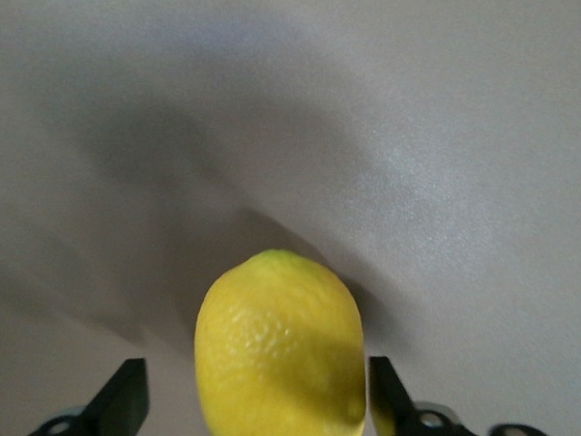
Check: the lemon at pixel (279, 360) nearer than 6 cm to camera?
No

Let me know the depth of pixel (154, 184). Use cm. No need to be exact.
The depth is 17 cm.

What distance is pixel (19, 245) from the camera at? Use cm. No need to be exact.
17 cm, roughly.

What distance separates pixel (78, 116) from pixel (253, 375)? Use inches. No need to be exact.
Close to 5 in.

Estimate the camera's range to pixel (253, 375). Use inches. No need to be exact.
The depth is 5 in.

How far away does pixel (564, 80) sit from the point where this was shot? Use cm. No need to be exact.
Close to 15 cm.

